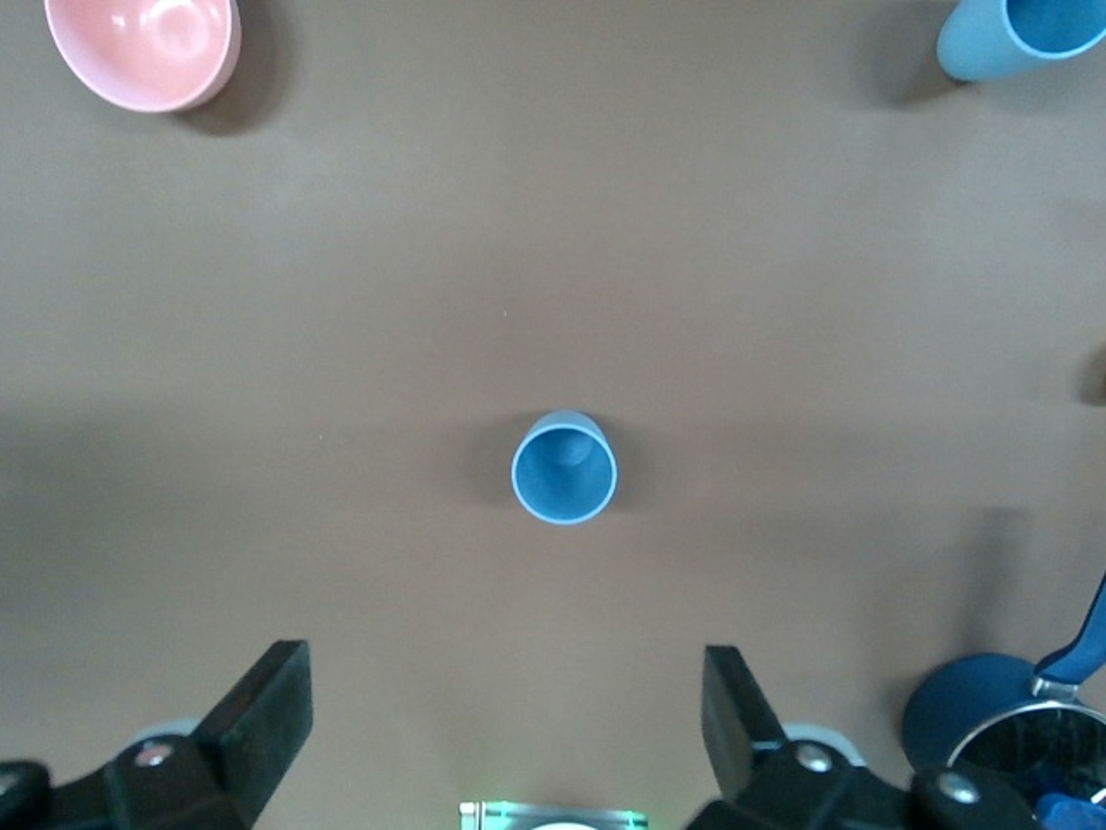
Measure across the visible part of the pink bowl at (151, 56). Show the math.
True span ≈ 12.1 cm
Edge pixels: (63, 56), (237, 56)
Apparent span = 237 - 63 = 174 px
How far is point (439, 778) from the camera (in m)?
0.691
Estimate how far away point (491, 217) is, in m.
0.557
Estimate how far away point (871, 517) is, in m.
0.609
